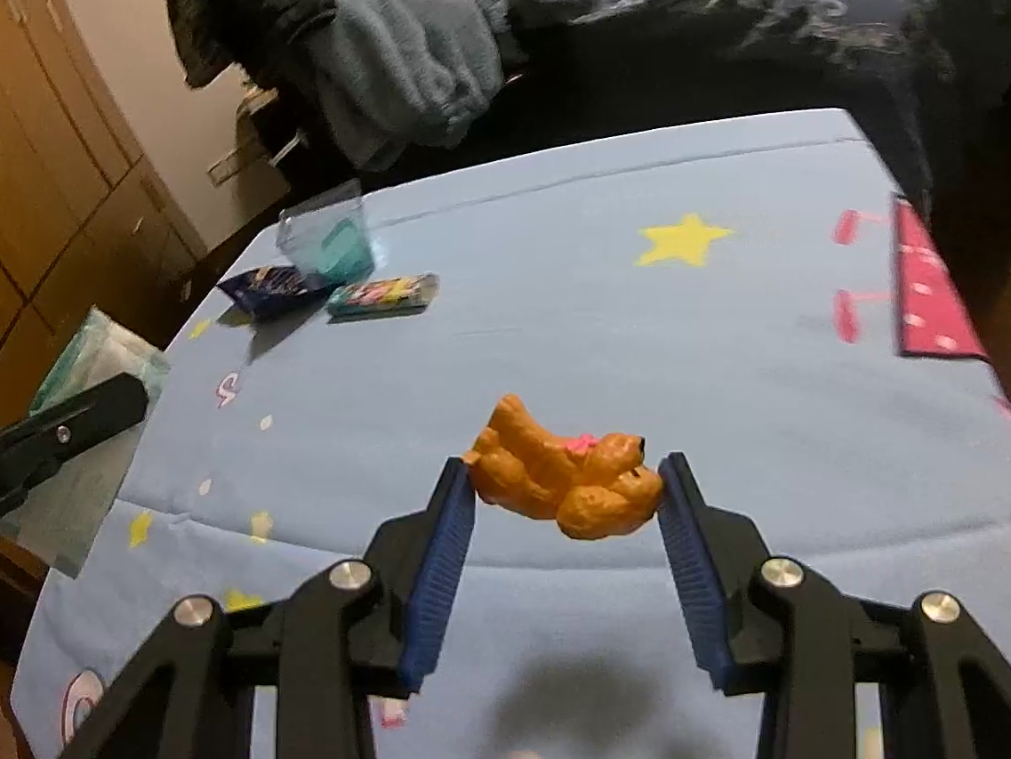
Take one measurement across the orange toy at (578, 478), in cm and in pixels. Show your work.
Physical span ≈ 4.1 cm
Edge pixels: (473, 443), (657, 505)
Span in the image = √((657 - 473)² + (505 - 443)²) = 194 px
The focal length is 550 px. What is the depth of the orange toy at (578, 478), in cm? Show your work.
Depth = focal length × physical span / span in the image = 550 × 4.1 / 194 = 11.6 cm
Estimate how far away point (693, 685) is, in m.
0.131
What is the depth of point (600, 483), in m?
0.108
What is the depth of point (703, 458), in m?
0.186
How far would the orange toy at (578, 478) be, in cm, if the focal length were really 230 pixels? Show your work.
Depth = focal length × physical span / span in the image = 230 × 4.1 / 194 = 4.9 cm
